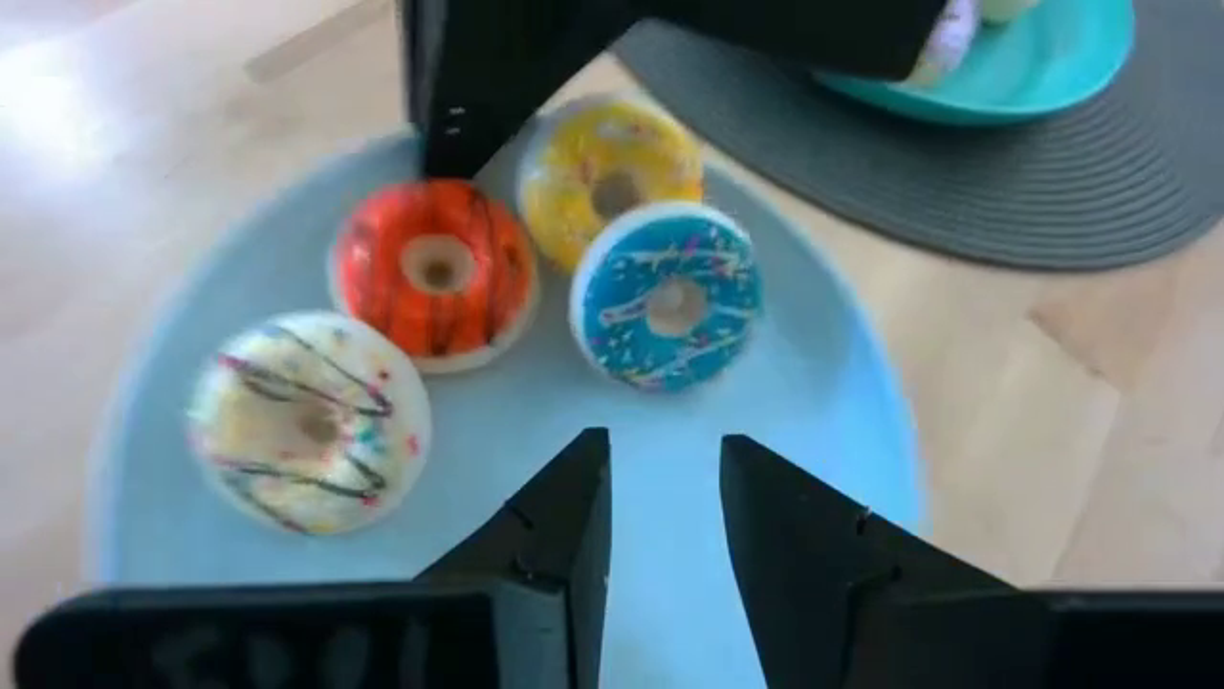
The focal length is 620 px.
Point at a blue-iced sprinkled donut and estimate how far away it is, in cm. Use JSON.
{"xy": [664, 295], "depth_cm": 15.2}
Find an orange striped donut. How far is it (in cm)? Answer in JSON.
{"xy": [431, 266], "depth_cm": 15.5}
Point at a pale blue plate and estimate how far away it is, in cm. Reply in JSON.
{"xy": [806, 395], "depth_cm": 19.1}
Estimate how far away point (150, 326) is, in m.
0.17
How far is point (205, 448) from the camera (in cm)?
13.0
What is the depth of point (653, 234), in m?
0.14
